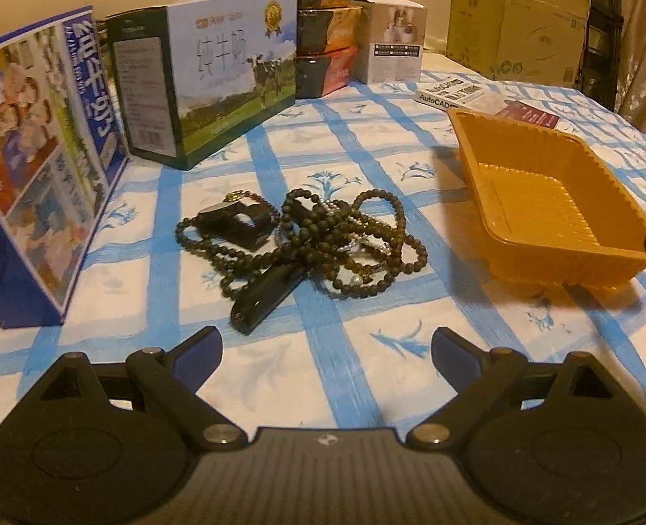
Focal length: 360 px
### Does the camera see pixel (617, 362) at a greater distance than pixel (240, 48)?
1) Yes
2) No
2

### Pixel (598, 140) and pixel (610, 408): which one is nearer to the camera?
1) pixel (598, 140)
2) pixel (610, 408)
2

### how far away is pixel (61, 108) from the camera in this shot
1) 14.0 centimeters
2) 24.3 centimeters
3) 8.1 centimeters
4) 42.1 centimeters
2

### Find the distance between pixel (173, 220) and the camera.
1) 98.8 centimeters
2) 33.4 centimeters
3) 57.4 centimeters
2

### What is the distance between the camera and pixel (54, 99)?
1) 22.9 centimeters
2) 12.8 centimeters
1

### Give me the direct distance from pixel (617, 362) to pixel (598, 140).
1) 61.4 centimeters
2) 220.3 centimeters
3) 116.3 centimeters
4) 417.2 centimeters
1

